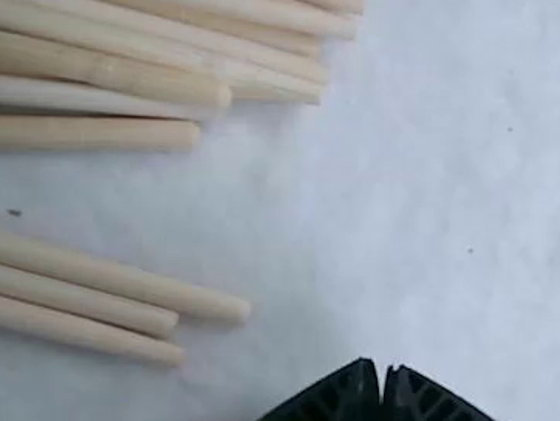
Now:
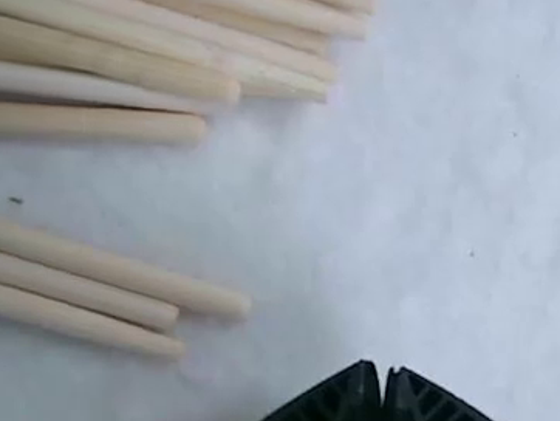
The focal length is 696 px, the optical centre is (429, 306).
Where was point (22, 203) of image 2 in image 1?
[20, 215]
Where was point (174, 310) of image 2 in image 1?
[173, 316]
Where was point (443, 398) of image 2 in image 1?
[442, 396]
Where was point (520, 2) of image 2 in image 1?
[511, 0]
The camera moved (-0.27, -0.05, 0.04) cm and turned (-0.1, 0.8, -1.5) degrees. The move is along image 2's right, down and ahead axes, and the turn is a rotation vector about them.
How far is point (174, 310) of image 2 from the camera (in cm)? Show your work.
Match in image 1: (173, 316)
Lens distortion: small
With the camera's turn undone = (173, 316) rotated by (0.1, -0.8, 1.5) degrees = (162, 308)
Disparity in x = 162 - 174 = -12 px
Pixels from centre = 162 - 429 = -267 px
Depth = (focal length * move right - pixels from centre * move ahead) / disparity = (696 * (-0.27) - (-267) * 0.04) / (-12) = (-187.92 - (-10.68)) / (-12) = -177.24 / (-12) = 14.8 cm
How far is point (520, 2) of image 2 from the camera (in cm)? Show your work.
Match in image 1: (511, 0)
Lens distortion: small
With the camera's turn undone = (511, 0) rotated by (0.1, -0.8, 1.5) degrees = (509, 1)
Disparity in x = 509 - 520 = -11 px
Pixels from centre = 509 - 429 = 80 px
Depth = (focal length * move right - pixels from centre * move ahead) / disparity = (696 * (-0.27) - 80 * 0.04) / (-11) = (-187.92 - 3.2) / (-11) = -191.12 / (-11) = 17.4 cm
